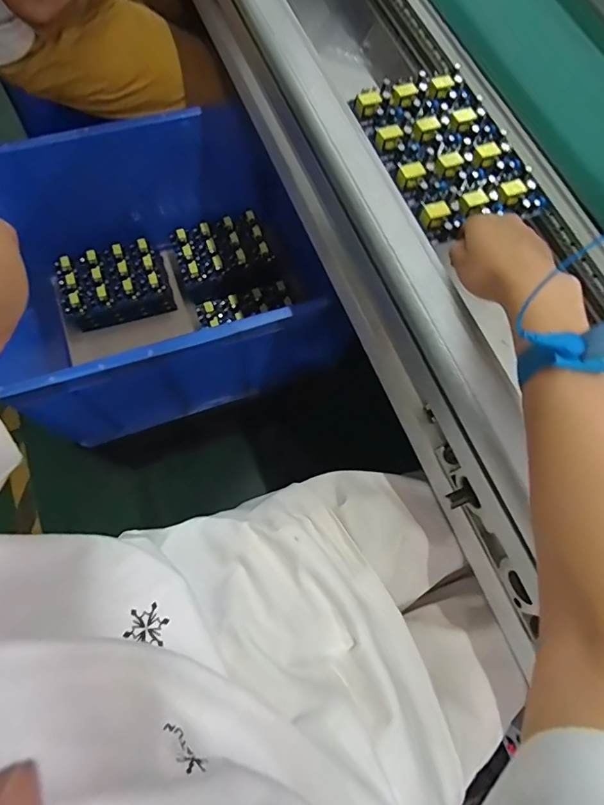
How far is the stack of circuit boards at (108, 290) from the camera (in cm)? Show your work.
Edge pixels: (58, 297), (165, 271)
Real size ~ 21.9 cm
Size in the image = sqrt((165 - 58)**2 + (297 - 271)**2) = 110 px
Focal length ~ 440 px
Distance from the camera = focal length * real size / size in the image = 440 * 21.9 / 110 = 87.6 cm
